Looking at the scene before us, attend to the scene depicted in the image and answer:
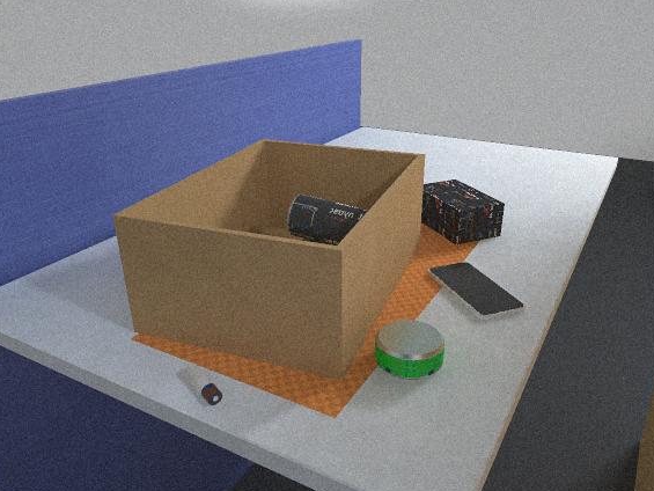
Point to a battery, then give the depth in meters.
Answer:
(203, 383), 0.646 meters

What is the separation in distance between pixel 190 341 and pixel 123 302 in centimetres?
16.9

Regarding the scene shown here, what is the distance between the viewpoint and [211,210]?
35.26 inches

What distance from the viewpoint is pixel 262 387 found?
0.67 meters

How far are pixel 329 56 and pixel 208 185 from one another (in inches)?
35.57

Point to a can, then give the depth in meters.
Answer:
[322, 219], 0.851 meters

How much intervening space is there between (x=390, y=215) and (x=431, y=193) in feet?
1.05

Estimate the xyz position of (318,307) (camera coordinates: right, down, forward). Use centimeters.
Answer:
(-0.9, 7.0, 64.5)

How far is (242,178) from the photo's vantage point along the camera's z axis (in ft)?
3.20

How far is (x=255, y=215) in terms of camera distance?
103.7 cm

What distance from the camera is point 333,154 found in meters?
0.99

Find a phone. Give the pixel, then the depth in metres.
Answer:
[476,291], 0.850 metres

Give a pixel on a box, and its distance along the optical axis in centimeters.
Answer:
(461, 212), 99.6 centimeters

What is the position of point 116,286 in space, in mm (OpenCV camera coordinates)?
(-329, 64, 896)

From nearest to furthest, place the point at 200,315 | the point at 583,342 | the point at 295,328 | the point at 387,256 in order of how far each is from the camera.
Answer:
the point at 295,328 < the point at 200,315 < the point at 387,256 < the point at 583,342

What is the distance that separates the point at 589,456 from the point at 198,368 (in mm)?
1521

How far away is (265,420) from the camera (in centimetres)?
61.5

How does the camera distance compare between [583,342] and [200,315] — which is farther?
[583,342]

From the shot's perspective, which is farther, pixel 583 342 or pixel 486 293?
pixel 583 342

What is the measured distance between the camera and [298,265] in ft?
2.08

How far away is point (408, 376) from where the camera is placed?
669mm
